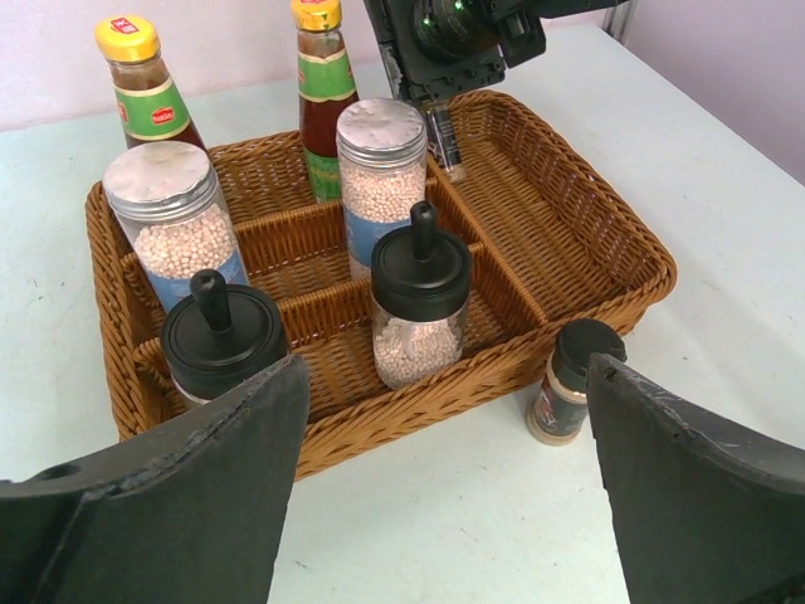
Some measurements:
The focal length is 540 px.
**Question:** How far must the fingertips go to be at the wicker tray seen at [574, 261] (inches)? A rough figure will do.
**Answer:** 14 in from the fingertips.

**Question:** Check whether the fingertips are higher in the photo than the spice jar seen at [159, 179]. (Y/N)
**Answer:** N.

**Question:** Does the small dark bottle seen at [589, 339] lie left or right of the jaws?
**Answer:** Right, that's it.

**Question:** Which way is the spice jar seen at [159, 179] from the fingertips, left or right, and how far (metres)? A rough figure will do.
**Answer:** That's 0.16 m left.

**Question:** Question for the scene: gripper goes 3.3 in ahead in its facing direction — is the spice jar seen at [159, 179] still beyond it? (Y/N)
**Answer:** Y

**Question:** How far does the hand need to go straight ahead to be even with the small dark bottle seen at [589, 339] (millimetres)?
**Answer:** 104 mm more.

